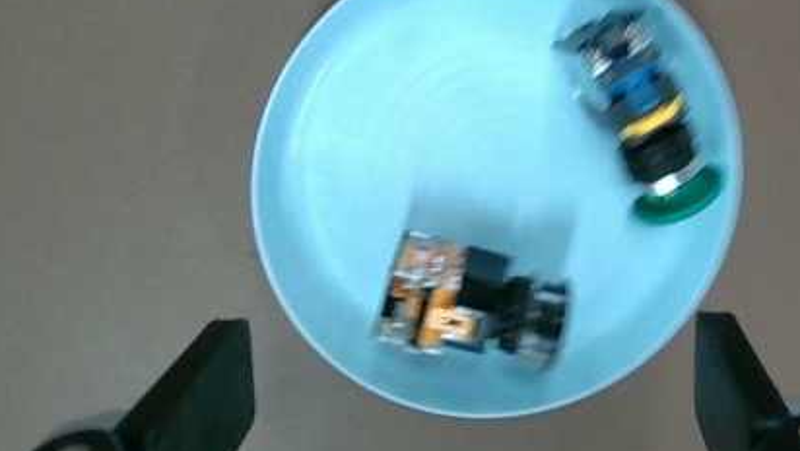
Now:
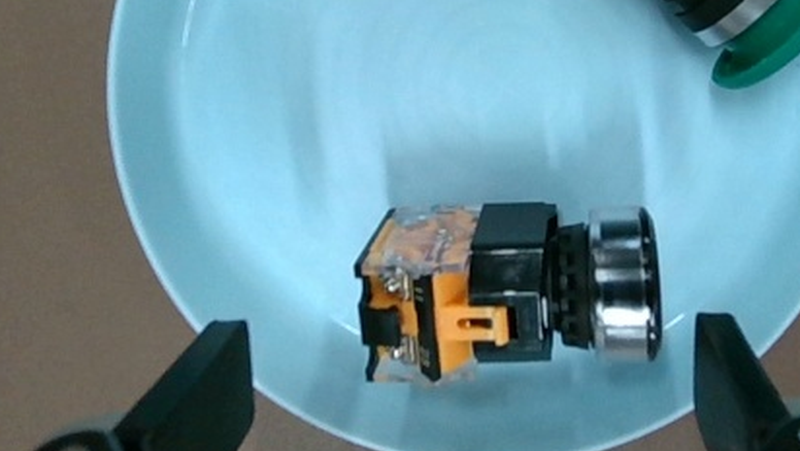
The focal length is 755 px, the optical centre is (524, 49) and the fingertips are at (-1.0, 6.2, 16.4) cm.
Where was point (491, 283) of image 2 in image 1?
[467, 300]
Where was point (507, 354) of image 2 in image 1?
[458, 344]
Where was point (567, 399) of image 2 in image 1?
[477, 380]
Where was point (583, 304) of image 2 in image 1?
[520, 328]
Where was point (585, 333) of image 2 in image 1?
[515, 345]
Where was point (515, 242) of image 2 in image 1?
[486, 278]
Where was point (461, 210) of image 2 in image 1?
[452, 245]
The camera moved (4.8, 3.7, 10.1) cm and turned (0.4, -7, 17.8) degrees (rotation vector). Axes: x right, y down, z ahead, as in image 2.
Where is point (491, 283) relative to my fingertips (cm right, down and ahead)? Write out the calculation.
Match in image 1: (467, 300)
Lens distortion: small
Without the rotation = (467, 300) rotated by (-0.4, 7, -17.8) degrees = (639, 298)
Parallax in x = 639 - 491 = 148 px
Pixels from centre = 639 - 524 = 115 px
Depth = (focal length · move right - pixels from centre · move ahead) / parallax = (755 · 4.8 - 115 · 10.1) / 148 = (3624 - 1161.5) / 148 = 2462.5 / 148 = 16.6 cm
Right of the camera = (x - centre x) · depth / focal length = (491 - 524) · 16.6 / 755 = -0.7 cm
Down from the camera = (y - centre y) · depth / focal length = (283 - 49) · 16.6 / 755 = 5.1 cm
From the fingertips = (right, down, depth) - fingertips = (-0.7, 5.1, 16.6) - (-1.0, 6.2, 16.4) = (0.3, -1.1, 0.2) cm
Between the fingers? maybe
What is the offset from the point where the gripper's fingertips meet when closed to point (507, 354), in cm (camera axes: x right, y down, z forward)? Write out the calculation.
Match in image 1: (458, 344)
Lens distortion: small
Without the rotation = (458, 344) rotated by (-0.4, 7, -17.8) degrees = (644, 343)
Parallax in x = 644 - 507 = 137 px
Pixels from centre = 644 - 524 = 120 px
Depth = (focal length · move right - pixels from centre · move ahead) / parallax = (755 · 4.8 - 120 · 10.1) / 137 = (3624 - 1212) / 137 = 2412 / 137 = 17.6 cm
Right of the camera = (x - centre x) · depth / focal length = (507 - 524) · 17.6 / 755 = -0.4 cm
Down from the camera = (y - centre y) · depth / focal length = (354 - 49) · 17.6 / 755 = 7.1 cm
From the fingertips = (right, down, depth) - fingertips = (-0.4, 7.1, 17.6) - (-1.0, 6.2, 16.4) = (0.6, 0.9, 1.2) cm
Between the fingers? maybe
